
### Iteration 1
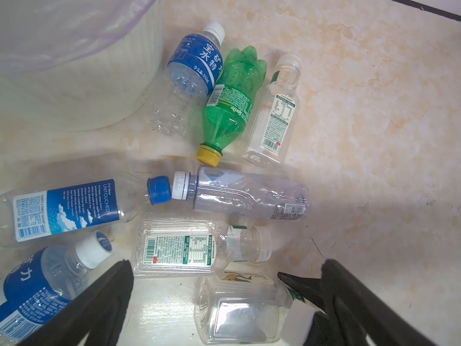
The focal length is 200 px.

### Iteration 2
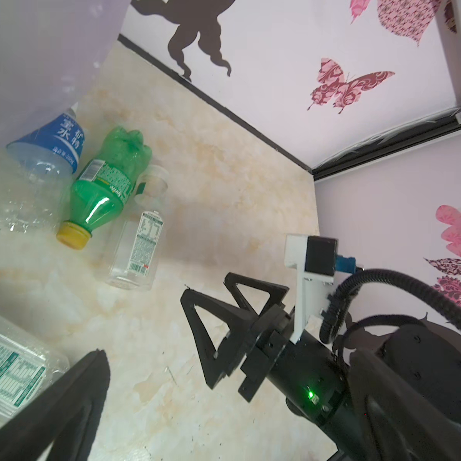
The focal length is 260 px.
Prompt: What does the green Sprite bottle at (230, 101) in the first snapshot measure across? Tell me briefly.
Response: It's about 57 millimetres across.

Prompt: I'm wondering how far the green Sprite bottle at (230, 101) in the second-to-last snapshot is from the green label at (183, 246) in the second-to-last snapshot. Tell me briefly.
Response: About 166 millimetres apart.

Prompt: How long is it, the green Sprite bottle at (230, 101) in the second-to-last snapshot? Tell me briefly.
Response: Probably 160 millimetres.

